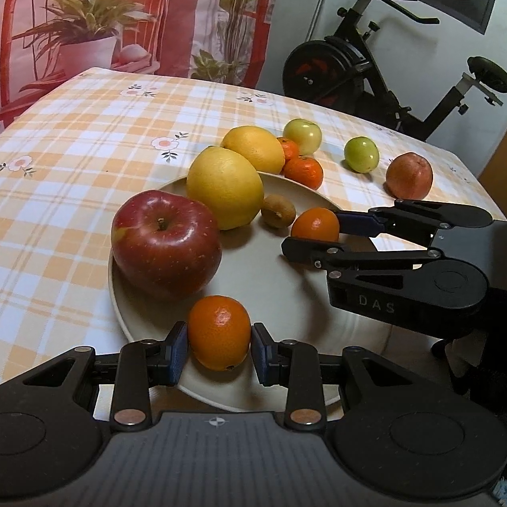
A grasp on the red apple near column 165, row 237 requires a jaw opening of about 61 millimetres.
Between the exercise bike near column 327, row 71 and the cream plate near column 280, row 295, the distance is 1400 millimetres.
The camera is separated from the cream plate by 205 millimetres.
